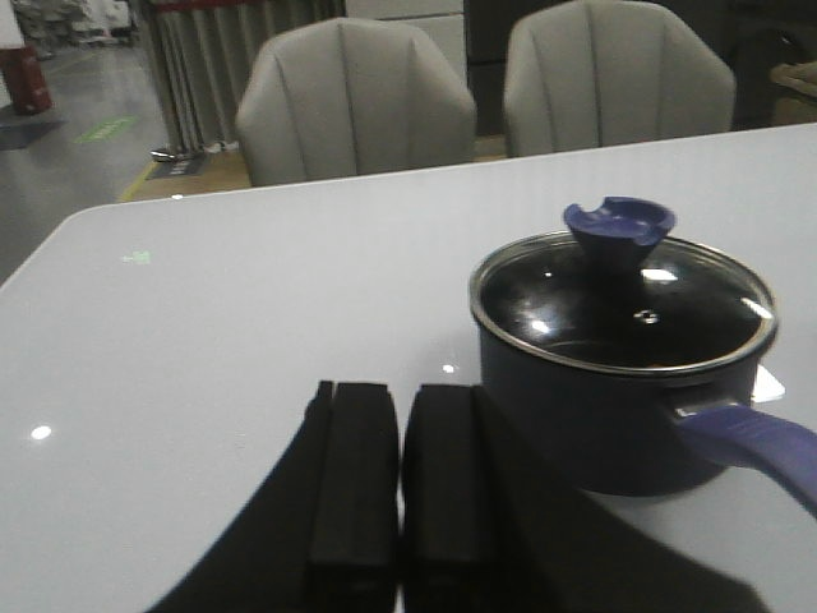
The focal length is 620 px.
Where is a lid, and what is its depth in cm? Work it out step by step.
Location: (591, 267)
Opposite edges: (472, 278), (770, 292)
Size in the image = √((770 - 472)² + (292 - 278)²) = 298 px
Physical size ≈ 17.2 cm
Depth = focal length × physical size / size in the image = 620 × 17.2 / 298 = 35.8 cm
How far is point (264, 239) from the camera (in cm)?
71.9
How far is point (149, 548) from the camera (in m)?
0.345
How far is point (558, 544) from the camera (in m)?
0.069
